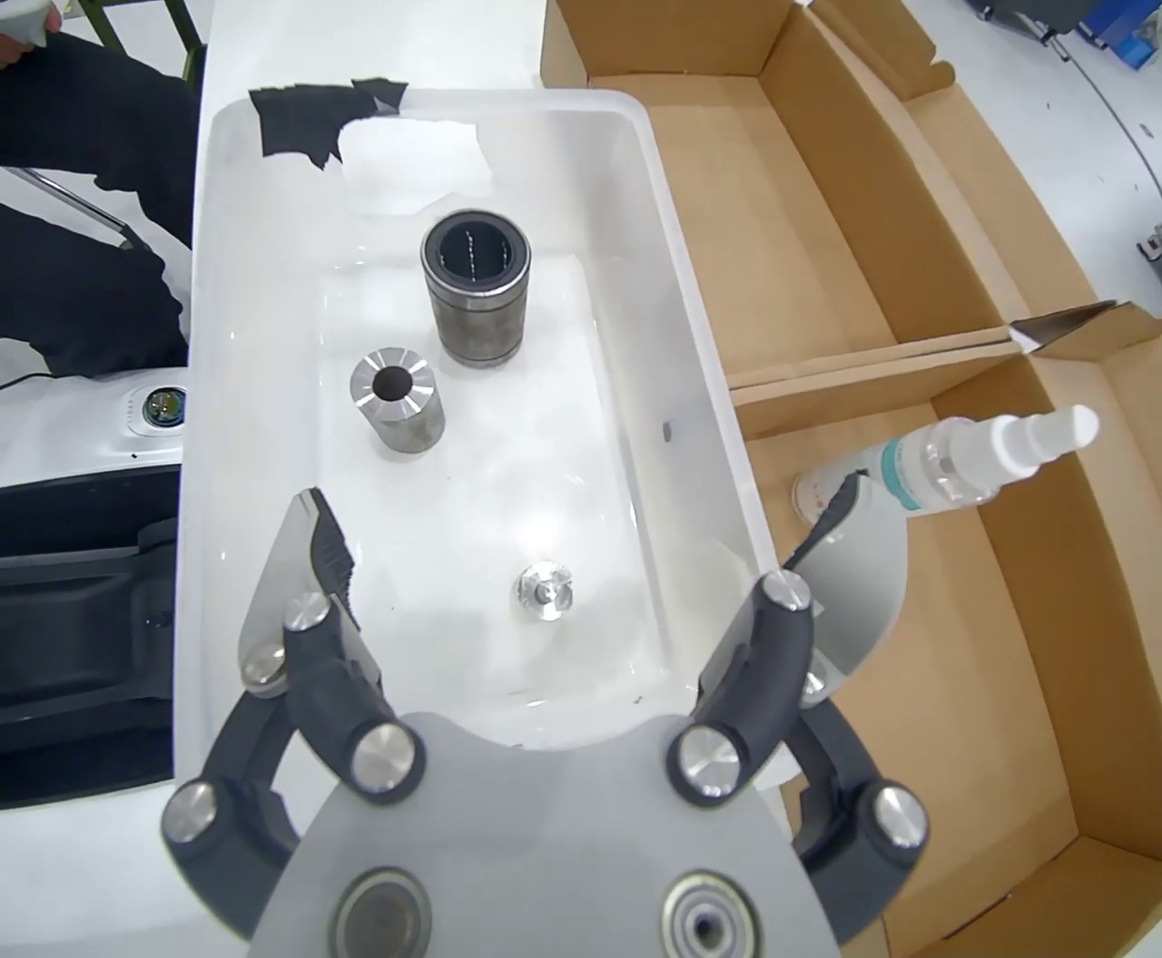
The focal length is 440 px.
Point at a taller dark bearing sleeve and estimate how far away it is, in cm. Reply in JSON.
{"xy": [477, 290], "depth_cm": 19.5}
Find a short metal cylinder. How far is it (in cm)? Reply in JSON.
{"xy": [397, 398], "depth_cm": 21.0}
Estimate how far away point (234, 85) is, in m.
0.298
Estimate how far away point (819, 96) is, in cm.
32.1
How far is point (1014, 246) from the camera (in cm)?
36.4
